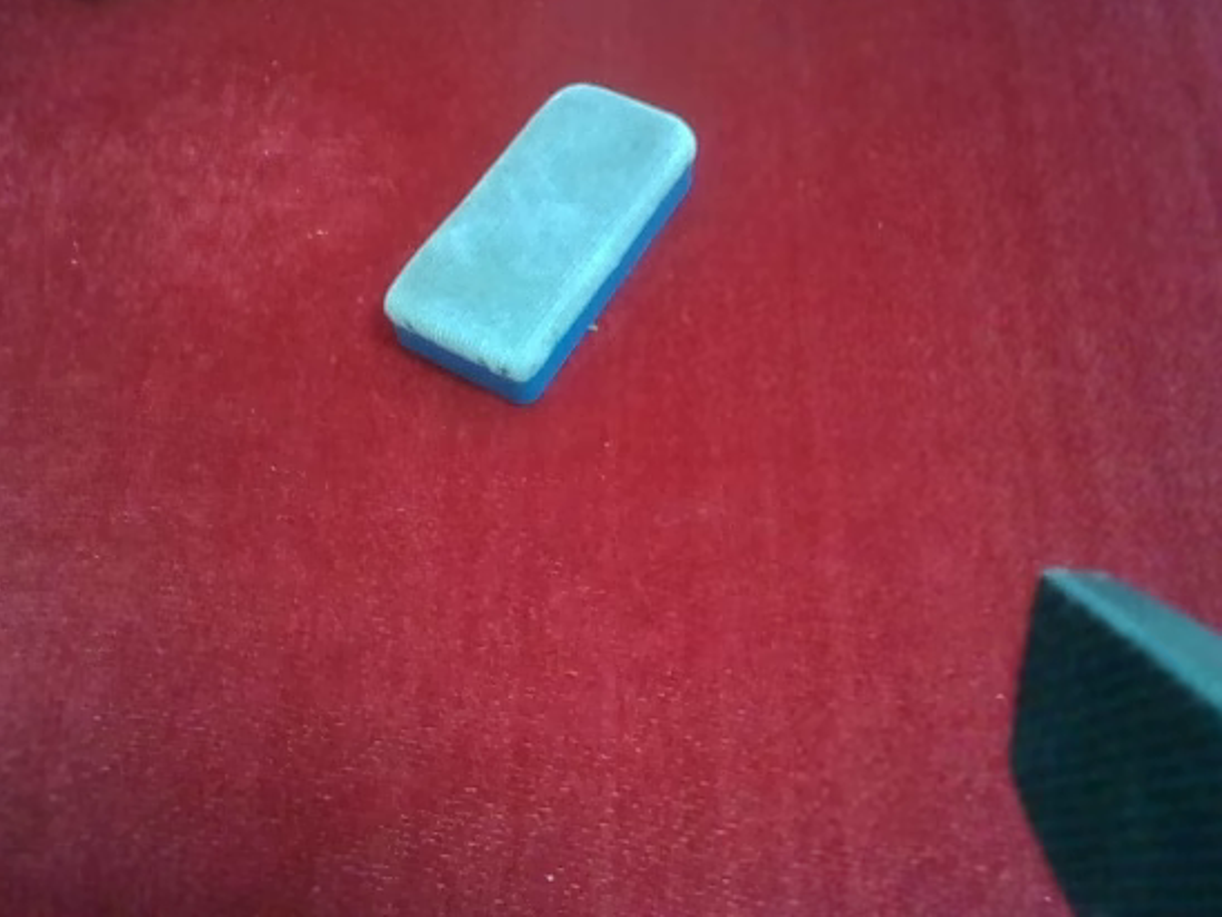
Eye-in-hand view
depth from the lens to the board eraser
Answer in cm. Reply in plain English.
It's about 43.3 cm away.
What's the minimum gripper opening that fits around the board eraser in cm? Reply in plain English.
I'd say 5.7 cm.
